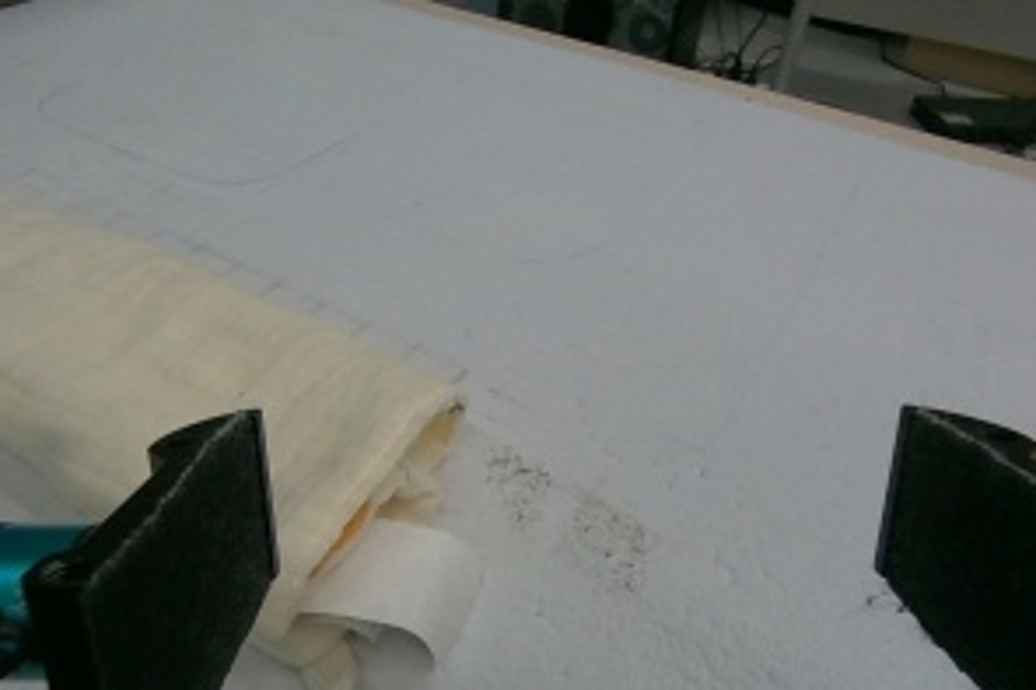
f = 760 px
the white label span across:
3.1 centimetres
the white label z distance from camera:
16.8 centimetres
